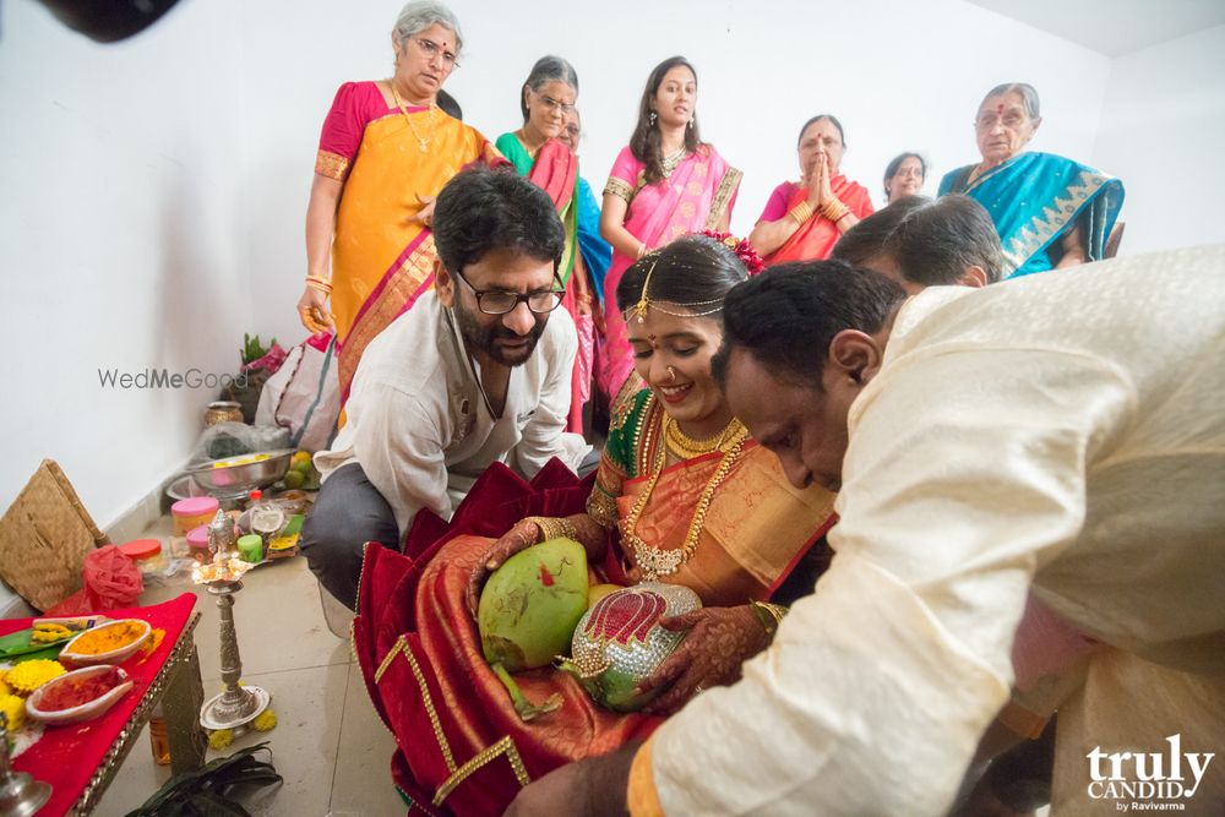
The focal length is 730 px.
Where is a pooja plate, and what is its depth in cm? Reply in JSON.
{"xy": [241, 472], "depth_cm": 184.5}
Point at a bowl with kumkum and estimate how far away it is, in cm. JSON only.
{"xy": [79, 695], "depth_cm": 76.3}
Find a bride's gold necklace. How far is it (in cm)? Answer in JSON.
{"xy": [698, 447], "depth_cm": 93.7}
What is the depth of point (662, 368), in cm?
94.0
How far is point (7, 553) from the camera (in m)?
1.161
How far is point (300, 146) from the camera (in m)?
2.401
